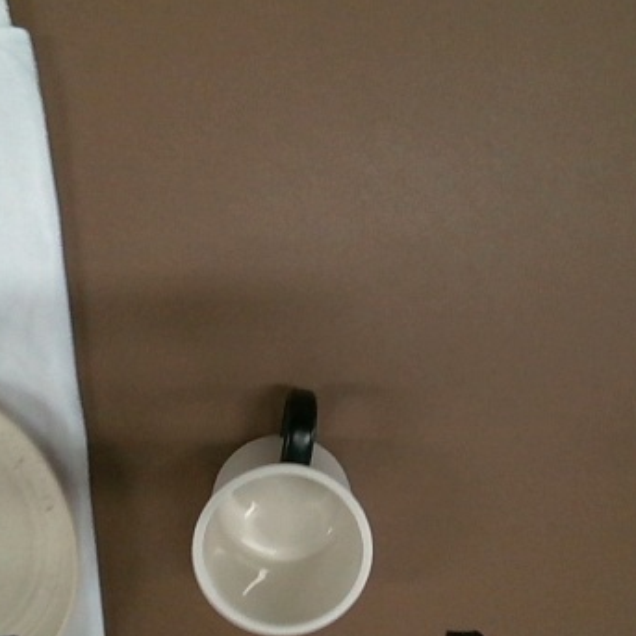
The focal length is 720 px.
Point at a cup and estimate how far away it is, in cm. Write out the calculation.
Pixel: (282, 531)
Opposite edges: (239, 450), (316, 628)
Size in the image = √((316 − 239)² + (628 − 450)²) = 194 px
Actual size ≈ 11.3 cm
Distance = focal length × actual size ÷ size in the image = 720 × 11.3 ÷ 194 = 41.9 cm
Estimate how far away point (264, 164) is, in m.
0.427
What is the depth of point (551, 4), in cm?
40.9
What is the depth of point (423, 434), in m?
0.456
